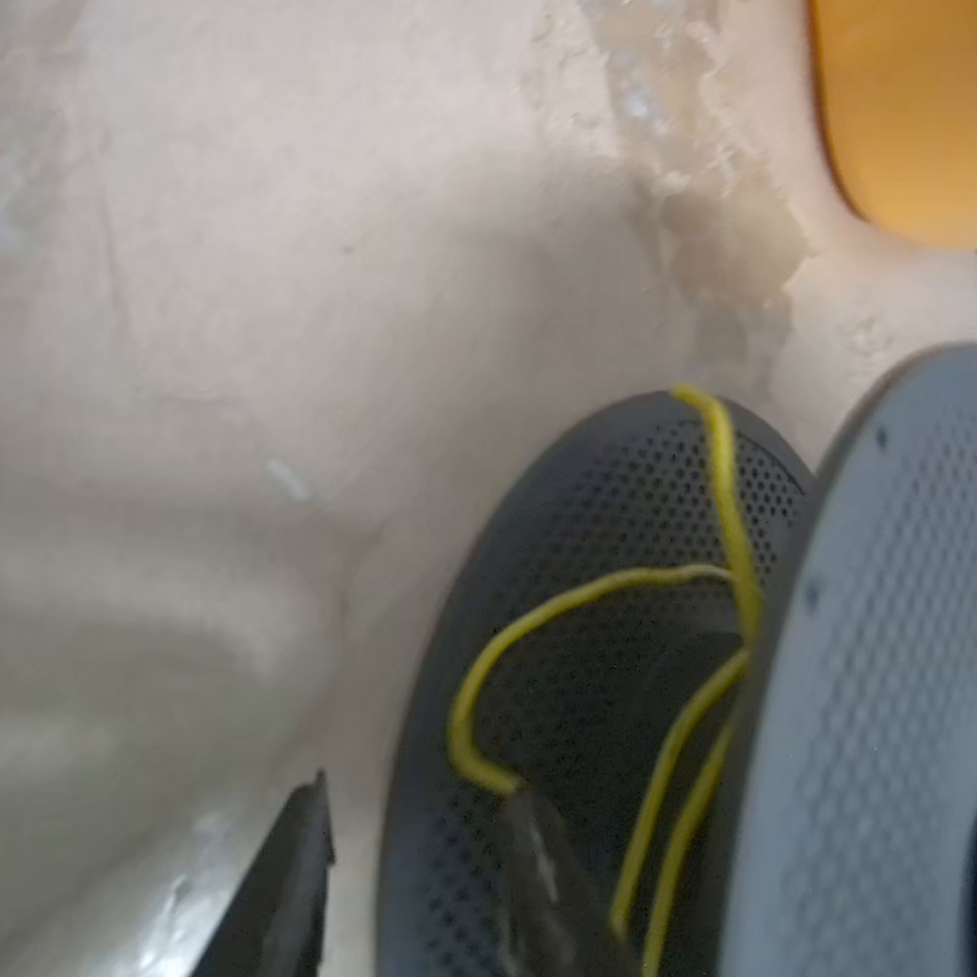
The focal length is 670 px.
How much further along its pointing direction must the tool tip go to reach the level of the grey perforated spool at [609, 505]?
approximately 2.8 inches

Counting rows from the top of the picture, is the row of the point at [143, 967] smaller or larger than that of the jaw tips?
larger

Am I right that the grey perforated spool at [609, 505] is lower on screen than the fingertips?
no

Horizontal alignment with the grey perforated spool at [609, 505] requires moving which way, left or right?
right

